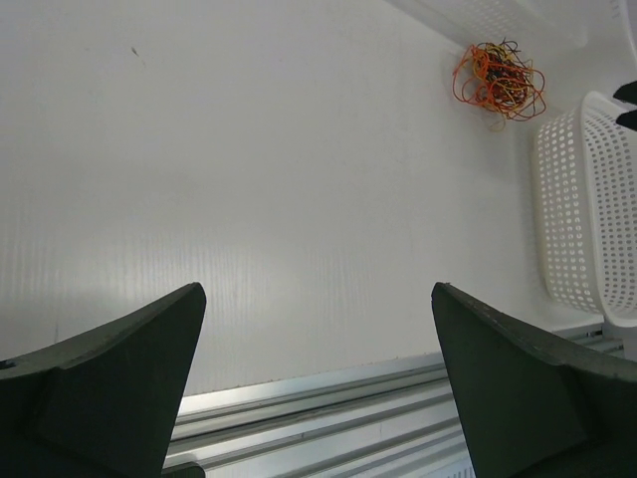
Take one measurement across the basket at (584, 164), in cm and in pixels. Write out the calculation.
Real size: about 30.8 cm
Edges: (584, 98), (584, 310)
Size in pixels = 310 - 98 = 212 px
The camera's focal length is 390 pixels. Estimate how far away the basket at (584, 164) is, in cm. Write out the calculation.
Distance = focal length * real size / size in pixels = 390 * 30.8 / 212 = 56.7 cm
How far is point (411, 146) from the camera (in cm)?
46.8
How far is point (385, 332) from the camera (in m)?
0.42
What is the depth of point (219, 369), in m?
0.32
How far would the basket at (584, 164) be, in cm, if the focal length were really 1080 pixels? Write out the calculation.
Distance = focal length * real size / size in pixels = 1080 * 30.8 / 212 = 156.9 cm
